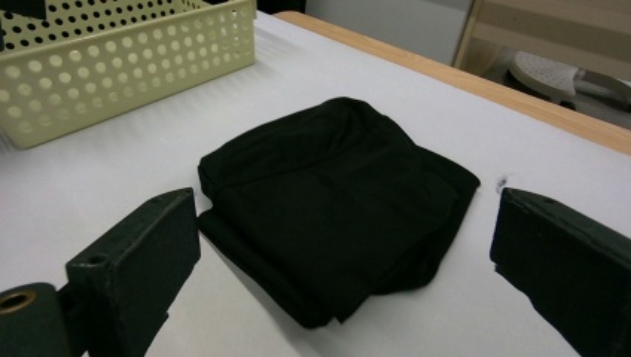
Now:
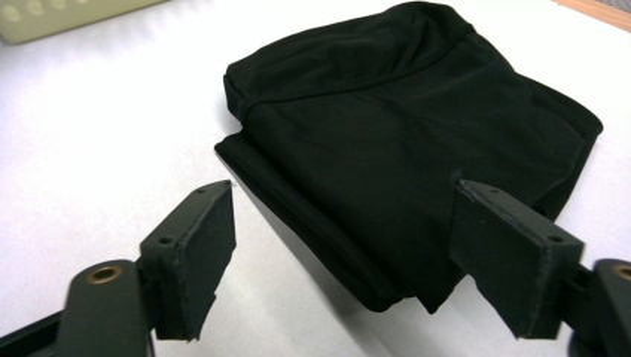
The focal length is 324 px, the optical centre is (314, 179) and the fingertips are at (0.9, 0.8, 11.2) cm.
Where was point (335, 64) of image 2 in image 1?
[282, 151]
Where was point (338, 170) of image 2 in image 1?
[283, 232]
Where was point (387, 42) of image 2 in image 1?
[320, 131]
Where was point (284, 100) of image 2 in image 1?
[243, 182]
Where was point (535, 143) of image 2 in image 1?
[423, 199]
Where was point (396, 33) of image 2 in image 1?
[327, 123]
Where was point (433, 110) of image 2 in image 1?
[354, 181]
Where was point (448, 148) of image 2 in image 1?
[364, 208]
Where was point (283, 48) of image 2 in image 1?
[243, 142]
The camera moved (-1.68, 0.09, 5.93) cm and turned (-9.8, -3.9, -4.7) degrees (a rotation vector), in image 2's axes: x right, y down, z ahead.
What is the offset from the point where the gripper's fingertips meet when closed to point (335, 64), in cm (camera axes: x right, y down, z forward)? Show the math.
Match in image 1: (282, 151)
Lens distortion: small
With the camera's turn undone = (282, 151) rotated by (9.8, 3.9, 4.7) degrees = (308, 92)
Disparity in y = 92 - 64 = 28 px
Pixels from centre = 92 - 179 = -87 px
Depth = (focal length * move down - pixels from centre * move ahead) / disparity = (324 * 0.09 - (-87) * 5.93) / 28 = (29.16 - (-515.91)) / 28 = 545.07 / 28 = 19.5 cm
Right of the camera = (x - centre x) * depth / focal length = (335 - 314) * 19.5 / 324 = 1.3 cm
Down from the camera = (y - centre y) * depth / focal length = (64 - 179) * 19.5 / 324 = -6.9 cm
From the fingertips = (right, down, depth) - fingertips = (1.3, -6.9, 19.5) - (0.9, 0.8, 11.2) = (0.4, -7.7, 8.3) cm
Between the fingers? no
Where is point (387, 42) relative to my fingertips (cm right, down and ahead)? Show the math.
Match in image 1: (320, 131)
Lens distortion: small
With the camera's turn undone = (320, 131) rotated by (9.8, 3.9, 4.7) degrees = (349, 74)
Disparity in x = 349 - 387 = -38 px
Pixels from centre = 349 - 314 = 35 px
Depth = (focal length * move right - pixels from centre * move ahead) / disparity = (324 * (-1.68) - 35 * 5.93) / (-38) = (-544.32 - 207.55) / (-38) = -751.87 / (-38) = 19.8 cm
Right of the camera = (x - centre x) * depth / focal length = (387 - 314) * 19.8 / 324 = 4.5 cm
Down from the camera = (y - centre y) * depth / focal length = (42 - 179) * 19.8 / 324 = -8.4 cm
From the fingertips = (right, down, depth) - fingertips = (4.5, -8.4, 19.8) - (0.9, 0.8, 11.2) = (3.6, -9.2, 8.6) cm
Between the fingers? no
